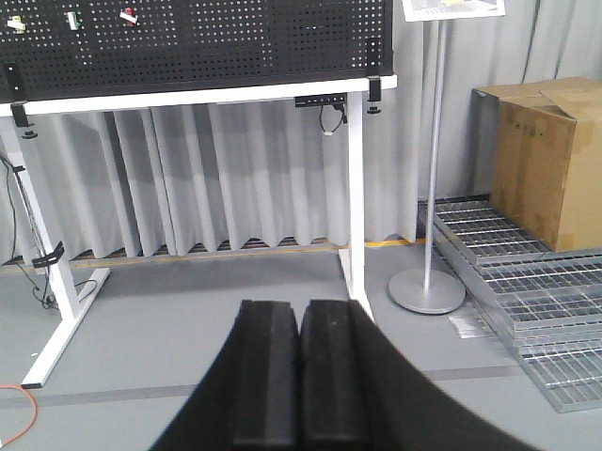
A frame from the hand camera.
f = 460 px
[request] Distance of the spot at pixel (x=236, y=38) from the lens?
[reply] about 114.0 centimeters
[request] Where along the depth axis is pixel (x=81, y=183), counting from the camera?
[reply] about 199.9 centimeters
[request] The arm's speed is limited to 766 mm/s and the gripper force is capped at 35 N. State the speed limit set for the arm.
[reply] The arm's speed limit is 766 mm/s.
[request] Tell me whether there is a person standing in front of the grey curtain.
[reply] No, nobody is standing in front of the curtain.
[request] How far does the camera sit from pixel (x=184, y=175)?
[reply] about 202.3 centimeters
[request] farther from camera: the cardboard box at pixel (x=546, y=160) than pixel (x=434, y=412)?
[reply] yes
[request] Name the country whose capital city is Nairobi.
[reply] Nairobi is the capital of Kenya.
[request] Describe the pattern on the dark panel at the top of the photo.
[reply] Rows of small light dots
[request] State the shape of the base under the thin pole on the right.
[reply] The base is a flat, round disc.
